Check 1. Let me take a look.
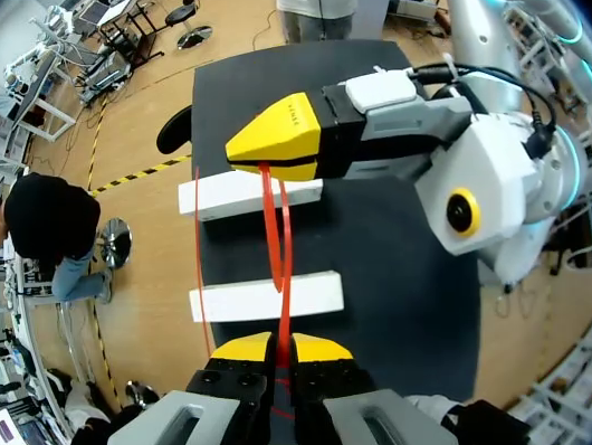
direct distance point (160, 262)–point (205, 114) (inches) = 43
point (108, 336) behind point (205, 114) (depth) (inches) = 26
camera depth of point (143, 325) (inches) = 49
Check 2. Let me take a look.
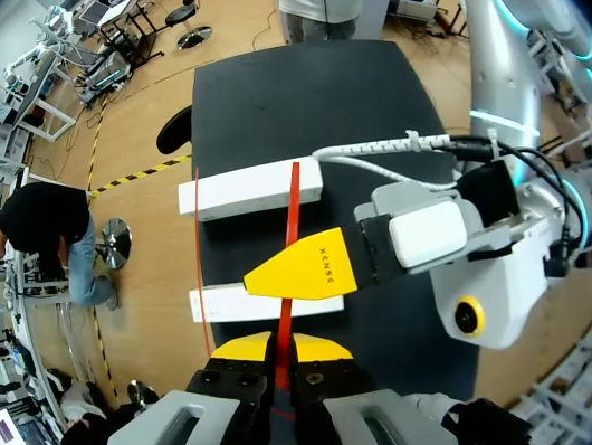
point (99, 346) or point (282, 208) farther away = point (99, 346)
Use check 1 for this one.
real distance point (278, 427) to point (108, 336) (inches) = 66
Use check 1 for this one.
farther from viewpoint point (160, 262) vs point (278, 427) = point (160, 262)
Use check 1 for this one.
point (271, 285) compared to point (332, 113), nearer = point (332, 113)
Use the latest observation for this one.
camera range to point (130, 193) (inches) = 55
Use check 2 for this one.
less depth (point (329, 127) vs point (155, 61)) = point (329, 127)
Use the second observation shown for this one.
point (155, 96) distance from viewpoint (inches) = 60
